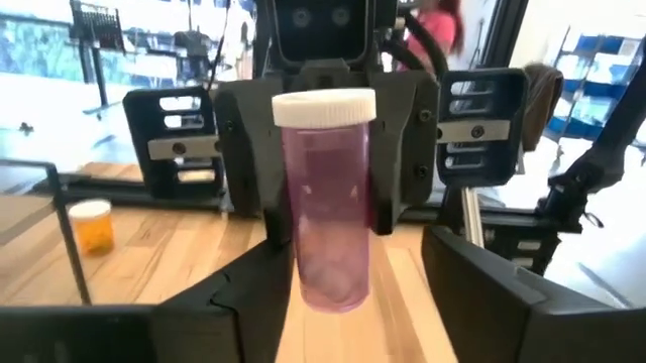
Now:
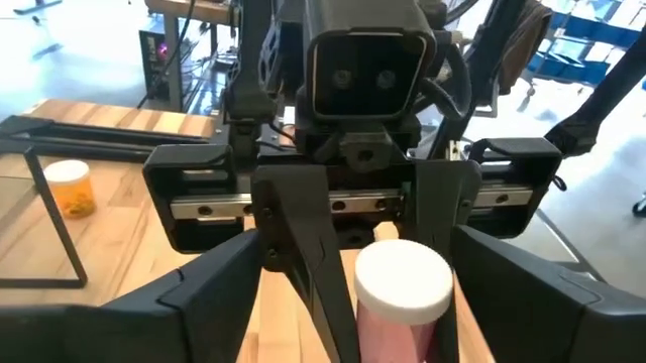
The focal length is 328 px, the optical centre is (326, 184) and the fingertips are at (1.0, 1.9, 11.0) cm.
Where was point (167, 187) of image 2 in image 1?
[145, 121]
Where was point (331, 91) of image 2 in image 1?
[293, 31]
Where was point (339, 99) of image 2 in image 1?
[302, 42]
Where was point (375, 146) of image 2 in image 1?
[334, 71]
